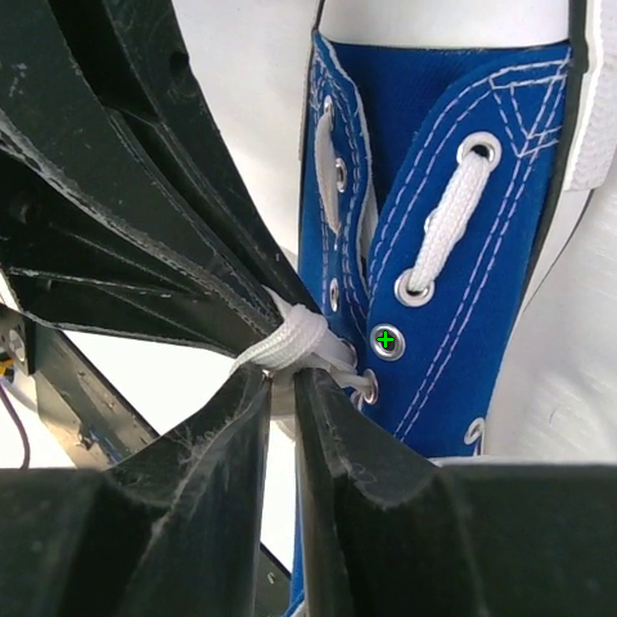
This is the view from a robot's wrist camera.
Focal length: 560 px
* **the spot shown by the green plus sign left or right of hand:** right
